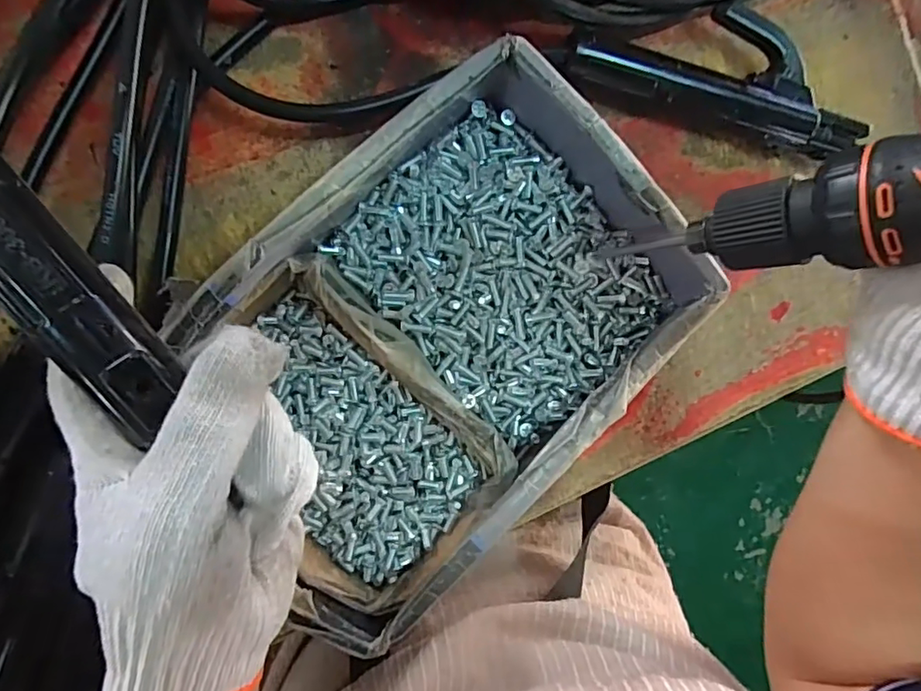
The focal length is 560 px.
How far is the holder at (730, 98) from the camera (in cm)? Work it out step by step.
Endpoints: (579, 30), (869, 134)
Physical size ≈ 18.3 cm
Apparent size = sqrt((869 - 579)^2 + (134 - 30)^2) = 308 px
Depth = focal length * physical size / apparent size = 560 * 18.3 / 308 = 33.3 cm
